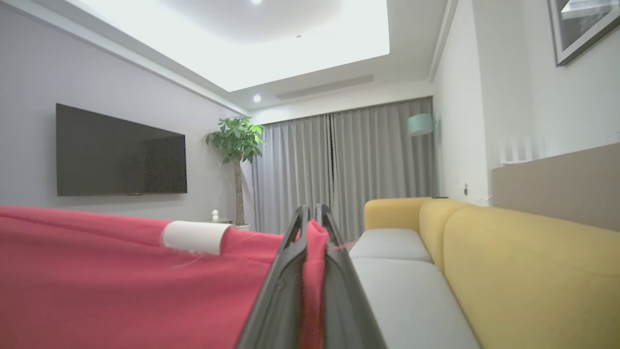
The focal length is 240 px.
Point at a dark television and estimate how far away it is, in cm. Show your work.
Position in the image: (119, 155)
Opposite edges: (56, 149), (185, 149)
Apparent size = 185 − 56 = 129 px
Actual size ≈ 116.2 cm
Distance = focal length × actual size / apparent size = 240 × 116.2 / 129 = 216.2 cm
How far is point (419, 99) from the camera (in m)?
3.393
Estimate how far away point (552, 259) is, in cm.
43.8
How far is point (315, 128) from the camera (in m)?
3.897
